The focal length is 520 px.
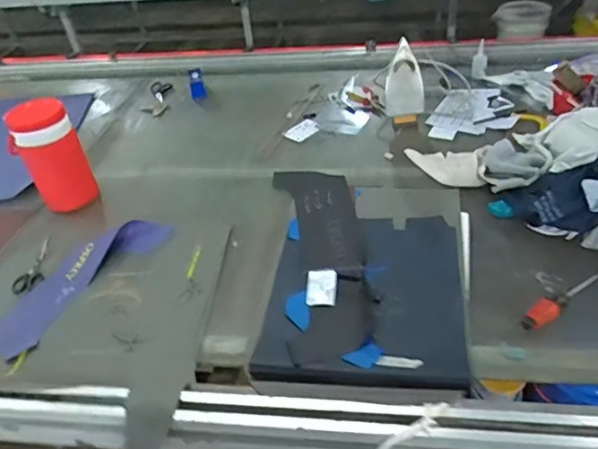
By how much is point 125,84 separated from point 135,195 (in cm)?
77.6

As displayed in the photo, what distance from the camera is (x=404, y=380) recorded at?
83.4cm

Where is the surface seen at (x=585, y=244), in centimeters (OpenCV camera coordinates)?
(54.9, 3.9, 98.7)

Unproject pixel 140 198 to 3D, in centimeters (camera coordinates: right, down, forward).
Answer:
(-40.9, -6.6, 136.7)

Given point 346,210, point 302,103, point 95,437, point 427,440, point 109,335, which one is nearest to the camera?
point 427,440

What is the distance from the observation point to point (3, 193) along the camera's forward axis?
1.405m

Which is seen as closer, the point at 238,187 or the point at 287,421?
the point at 287,421

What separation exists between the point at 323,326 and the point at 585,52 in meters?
1.087

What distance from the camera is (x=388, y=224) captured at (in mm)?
1156

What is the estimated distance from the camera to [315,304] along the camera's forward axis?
99.4 cm

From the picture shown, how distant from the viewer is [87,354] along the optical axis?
3.185 ft

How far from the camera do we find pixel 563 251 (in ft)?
3.317

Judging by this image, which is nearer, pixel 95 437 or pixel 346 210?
pixel 95 437

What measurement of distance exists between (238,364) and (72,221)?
0.640 meters

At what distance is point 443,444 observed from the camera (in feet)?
2.427

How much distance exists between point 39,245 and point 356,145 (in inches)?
32.03

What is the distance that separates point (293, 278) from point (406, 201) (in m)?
0.366

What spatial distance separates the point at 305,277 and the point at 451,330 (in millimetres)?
304

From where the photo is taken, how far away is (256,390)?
868mm

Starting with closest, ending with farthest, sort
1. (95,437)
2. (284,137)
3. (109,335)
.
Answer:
(95,437), (109,335), (284,137)

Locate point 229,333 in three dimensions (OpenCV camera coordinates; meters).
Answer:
(-0.127, 0.201, 0.973)

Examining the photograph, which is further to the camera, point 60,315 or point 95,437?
point 60,315

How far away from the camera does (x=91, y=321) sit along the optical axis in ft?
3.412
